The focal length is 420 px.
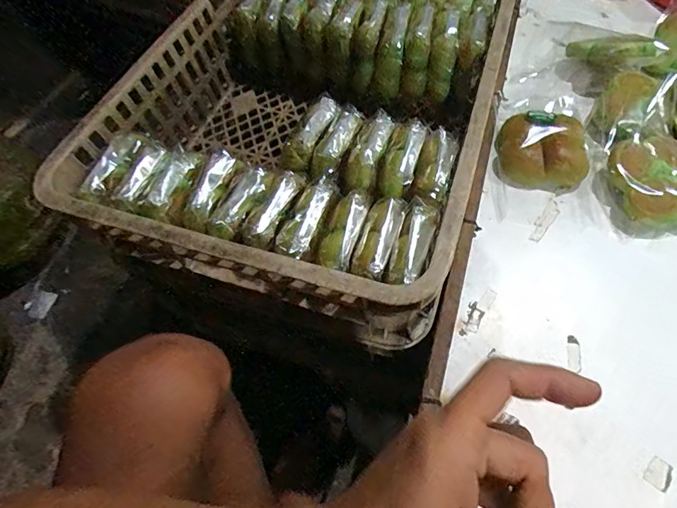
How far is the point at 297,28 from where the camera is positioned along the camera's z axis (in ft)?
1.959

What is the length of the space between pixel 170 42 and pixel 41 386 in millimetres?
628

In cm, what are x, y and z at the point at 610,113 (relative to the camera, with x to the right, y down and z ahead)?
(35.8, -18.5, 51.5)

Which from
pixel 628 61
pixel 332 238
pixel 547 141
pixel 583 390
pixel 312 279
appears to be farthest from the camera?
pixel 628 61

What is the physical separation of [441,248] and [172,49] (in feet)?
1.417

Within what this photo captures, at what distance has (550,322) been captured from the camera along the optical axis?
444 mm

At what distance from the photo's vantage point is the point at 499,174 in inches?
21.01

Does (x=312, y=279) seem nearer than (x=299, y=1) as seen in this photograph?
Yes

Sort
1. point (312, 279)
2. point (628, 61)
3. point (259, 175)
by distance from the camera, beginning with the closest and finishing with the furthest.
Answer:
point (312, 279)
point (259, 175)
point (628, 61)

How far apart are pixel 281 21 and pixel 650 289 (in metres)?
0.590

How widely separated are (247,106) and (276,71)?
2.76 inches

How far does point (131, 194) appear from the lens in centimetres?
45.2

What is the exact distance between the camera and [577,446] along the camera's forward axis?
38.6cm

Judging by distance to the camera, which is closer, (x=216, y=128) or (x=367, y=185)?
(x=367, y=185)

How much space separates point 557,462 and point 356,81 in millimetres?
527

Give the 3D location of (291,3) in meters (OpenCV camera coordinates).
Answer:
(-0.068, -0.366, 0.600)

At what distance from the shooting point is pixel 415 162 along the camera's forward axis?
43.9 centimetres

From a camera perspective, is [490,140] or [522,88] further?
[522,88]

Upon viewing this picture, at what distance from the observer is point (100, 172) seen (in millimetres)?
472

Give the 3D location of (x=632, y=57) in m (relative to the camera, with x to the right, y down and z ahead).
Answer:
(0.424, -0.283, 0.557)

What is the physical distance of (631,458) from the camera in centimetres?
37.7

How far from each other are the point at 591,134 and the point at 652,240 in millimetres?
170

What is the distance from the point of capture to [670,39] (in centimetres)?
57.6
